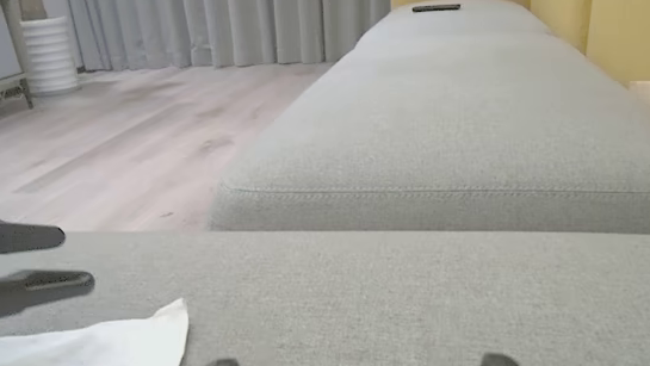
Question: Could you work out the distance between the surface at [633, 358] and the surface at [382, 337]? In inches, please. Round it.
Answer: 4

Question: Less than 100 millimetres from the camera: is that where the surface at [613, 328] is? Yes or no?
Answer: No.

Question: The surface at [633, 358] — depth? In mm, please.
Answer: 230

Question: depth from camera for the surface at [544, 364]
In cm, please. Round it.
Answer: 23

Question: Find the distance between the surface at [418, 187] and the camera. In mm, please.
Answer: 602

